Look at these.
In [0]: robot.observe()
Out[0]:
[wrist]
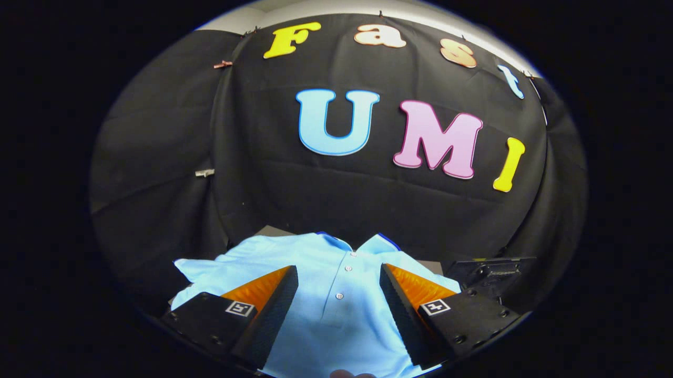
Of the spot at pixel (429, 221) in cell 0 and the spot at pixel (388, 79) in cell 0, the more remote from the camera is the spot at pixel (429, 221) in cell 0.
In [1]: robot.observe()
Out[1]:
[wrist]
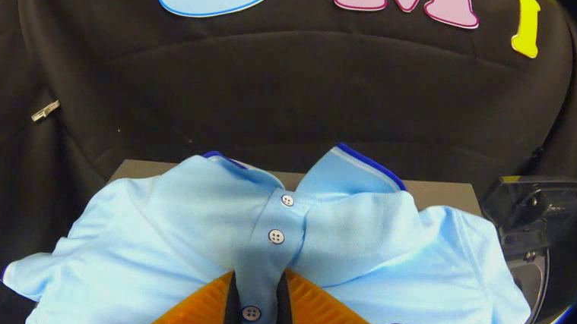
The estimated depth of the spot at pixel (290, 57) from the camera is 53.0 cm.
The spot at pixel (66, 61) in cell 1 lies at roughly 44.8 cm from the camera.
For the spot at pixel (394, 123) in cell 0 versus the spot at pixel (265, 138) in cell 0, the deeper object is the spot at pixel (265, 138) in cell 0.
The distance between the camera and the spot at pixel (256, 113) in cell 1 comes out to 65.5 cm.
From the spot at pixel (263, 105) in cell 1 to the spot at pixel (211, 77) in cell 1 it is 15.9 cm.
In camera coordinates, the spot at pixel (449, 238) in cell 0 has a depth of 69.7 cm.
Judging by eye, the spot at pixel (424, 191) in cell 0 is 64.9 cm from the camera.
